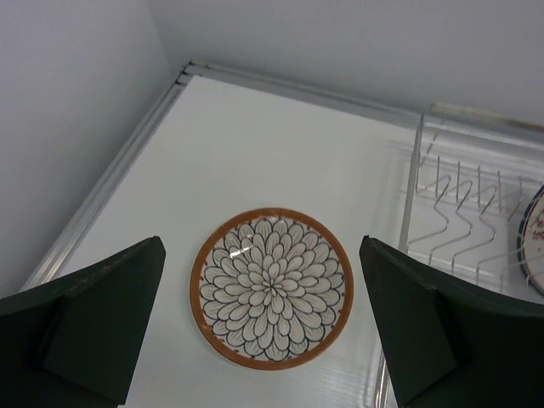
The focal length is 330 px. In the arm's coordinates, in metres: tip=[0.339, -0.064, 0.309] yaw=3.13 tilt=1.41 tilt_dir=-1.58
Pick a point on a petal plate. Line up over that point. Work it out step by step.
Petal plate: at (270, 287)
Spot straight below the gripper: (262, 344)
Offset right in the image ≈ 0.010 m
Offset up in the image ≈ 0.071 m
Image right, in the arm's axes = (cos(yaw), sin(yaw)) = (cos(3.13), sin(3.13)) = (-1.000, 0.012)
Image up, in the arm's axes = (-sin(yaw), cos(yaw)) = (-0.012, -1.000)
Move = offset right × image right + offset up × image up = 0.010 × (-1.000, 0.012) + 0.071 × (-0.012, -1.000) = (-0.011, -0.071) m
Target = tip + move = (0.339, -0.064) + (-0.011, -0.071) = (0.328, -0.135) m
Distance to move = √((-0.011)² + (-0.071)²) = 0.072 m
Already lined up (within 0.02 m)? 0.072 ≥ 0.02, so no
